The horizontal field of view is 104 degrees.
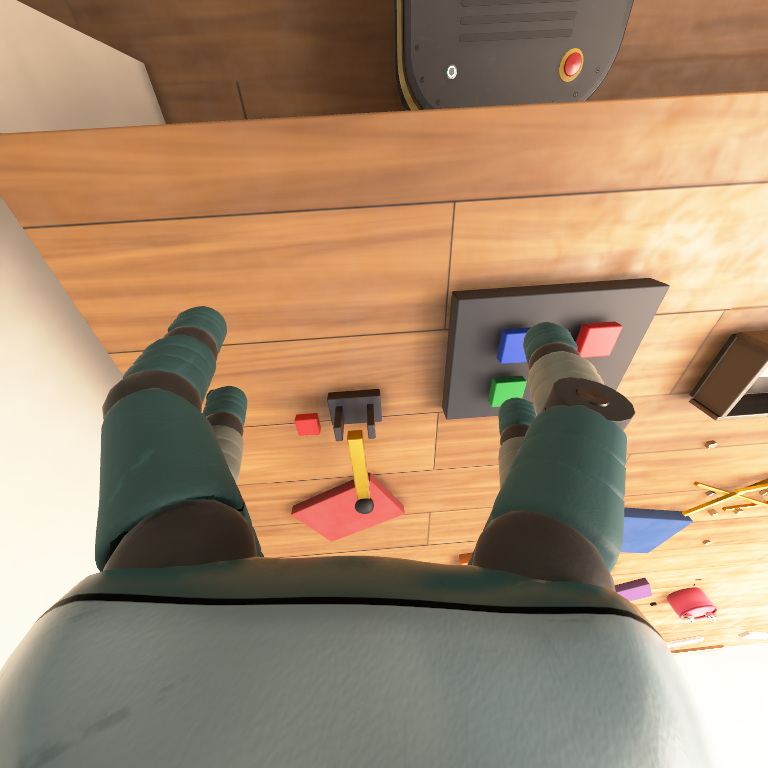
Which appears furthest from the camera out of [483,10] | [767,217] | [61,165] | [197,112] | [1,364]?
[197,112]

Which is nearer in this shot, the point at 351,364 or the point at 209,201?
the point at 209,201

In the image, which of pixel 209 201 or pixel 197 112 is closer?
pixel 209 201

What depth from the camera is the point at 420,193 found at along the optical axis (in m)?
0.292

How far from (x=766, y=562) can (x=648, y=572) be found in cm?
36.5

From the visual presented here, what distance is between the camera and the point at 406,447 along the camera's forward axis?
50.4 cm

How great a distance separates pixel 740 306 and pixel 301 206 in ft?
1.829

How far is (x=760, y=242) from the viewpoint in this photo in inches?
13.34

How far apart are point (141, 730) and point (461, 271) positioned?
1.204 ft

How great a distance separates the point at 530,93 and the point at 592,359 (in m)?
0.624

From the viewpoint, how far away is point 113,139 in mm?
255

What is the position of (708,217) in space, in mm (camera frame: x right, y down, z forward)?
(351, -180, 320)

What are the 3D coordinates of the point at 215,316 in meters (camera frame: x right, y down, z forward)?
(-0.062, -0.025, 0.109)

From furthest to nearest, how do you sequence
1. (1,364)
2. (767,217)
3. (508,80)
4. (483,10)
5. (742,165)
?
(508,80), (483,10), (1,364), (767,217), (742,165)

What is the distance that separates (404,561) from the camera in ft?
0.133

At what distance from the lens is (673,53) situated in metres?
0.773

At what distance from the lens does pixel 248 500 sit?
1.849 feet

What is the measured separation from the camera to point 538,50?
22.99 inches

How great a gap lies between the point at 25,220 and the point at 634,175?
59.5cm

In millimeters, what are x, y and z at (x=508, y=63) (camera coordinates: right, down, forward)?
(249, -640, 592)

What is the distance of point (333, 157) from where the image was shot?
0.271 m

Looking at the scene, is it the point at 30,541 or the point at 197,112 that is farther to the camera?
the point at 197,112

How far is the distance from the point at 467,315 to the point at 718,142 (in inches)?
10.85
